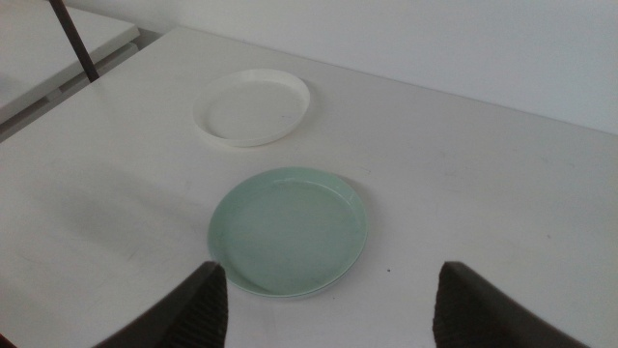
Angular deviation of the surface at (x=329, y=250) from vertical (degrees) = 89
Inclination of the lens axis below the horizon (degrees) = 45
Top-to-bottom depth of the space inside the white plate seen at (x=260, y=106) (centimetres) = 1.3
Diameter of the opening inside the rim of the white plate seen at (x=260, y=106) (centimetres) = 16.9
